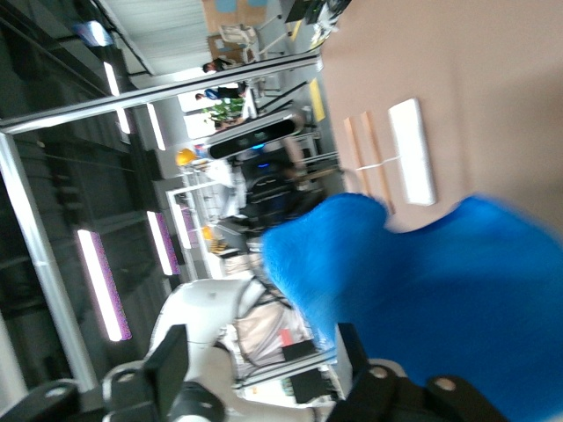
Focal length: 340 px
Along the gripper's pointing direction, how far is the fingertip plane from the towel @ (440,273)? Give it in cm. 6.7
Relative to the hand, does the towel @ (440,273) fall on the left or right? right
